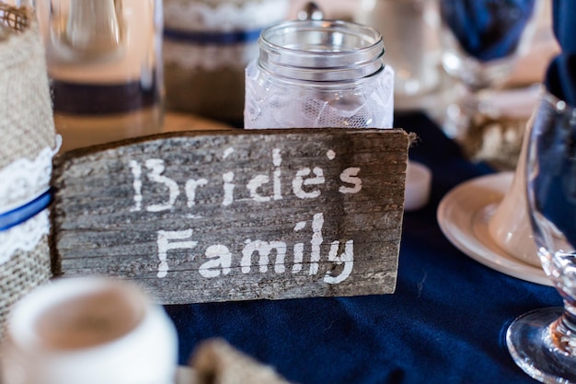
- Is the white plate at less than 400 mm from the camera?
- No
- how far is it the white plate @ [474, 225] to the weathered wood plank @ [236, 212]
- 176 mm
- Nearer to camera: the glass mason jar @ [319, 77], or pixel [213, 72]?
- The glass mason jar @ [319, 77]
